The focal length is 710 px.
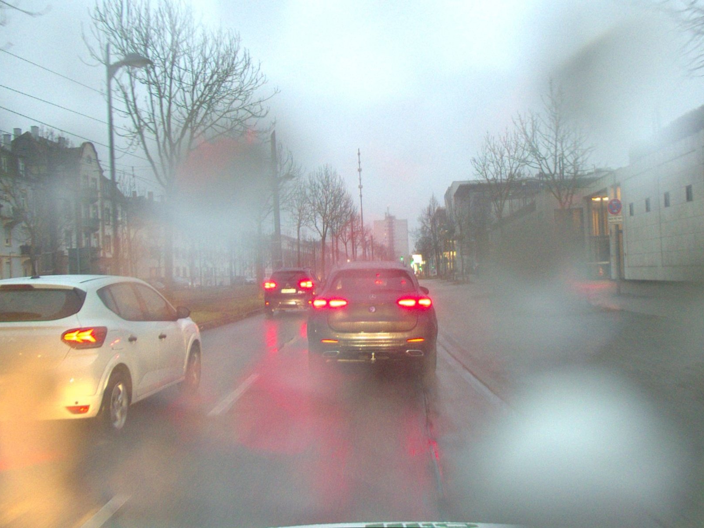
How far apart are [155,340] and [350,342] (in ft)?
8.65

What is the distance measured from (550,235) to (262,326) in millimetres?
37391

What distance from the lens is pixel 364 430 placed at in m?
9.12

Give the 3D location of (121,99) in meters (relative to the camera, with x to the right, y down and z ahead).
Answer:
(-5.68, -3.88, 17.80)

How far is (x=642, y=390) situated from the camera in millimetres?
7870

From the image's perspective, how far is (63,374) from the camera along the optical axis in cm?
587

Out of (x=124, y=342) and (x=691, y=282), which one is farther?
(x=691, y=282)

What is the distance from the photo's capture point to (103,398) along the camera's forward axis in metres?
6.06

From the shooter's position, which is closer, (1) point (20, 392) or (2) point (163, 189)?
(1) point (20, 392)

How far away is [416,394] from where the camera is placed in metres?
9.13

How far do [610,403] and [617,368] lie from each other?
2120 millimetres

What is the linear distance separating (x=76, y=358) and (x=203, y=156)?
677 inches

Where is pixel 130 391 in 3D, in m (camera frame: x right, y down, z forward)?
(-2.10, 1.15, 6.83)

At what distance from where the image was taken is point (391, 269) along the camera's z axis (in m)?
9.42

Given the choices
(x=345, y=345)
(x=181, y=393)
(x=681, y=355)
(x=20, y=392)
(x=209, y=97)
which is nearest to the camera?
(x=20, y=392)

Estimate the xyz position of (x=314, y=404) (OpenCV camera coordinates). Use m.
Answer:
(-0.47, 1.71, 9.11)

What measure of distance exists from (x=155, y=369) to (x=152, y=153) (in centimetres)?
1418

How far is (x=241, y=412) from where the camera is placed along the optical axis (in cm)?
802

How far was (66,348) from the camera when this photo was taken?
5.97 meters

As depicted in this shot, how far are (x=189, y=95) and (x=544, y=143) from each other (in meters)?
9.87

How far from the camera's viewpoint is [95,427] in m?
6.08

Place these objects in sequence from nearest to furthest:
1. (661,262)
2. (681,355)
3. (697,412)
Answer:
(697,412) < (681,355) < (661,262)

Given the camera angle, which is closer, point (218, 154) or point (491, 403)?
point (491, 403)
